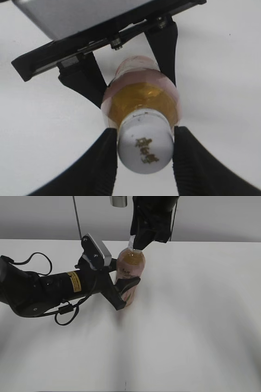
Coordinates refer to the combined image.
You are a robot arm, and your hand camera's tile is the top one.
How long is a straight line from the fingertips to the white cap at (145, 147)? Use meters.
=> 0.009
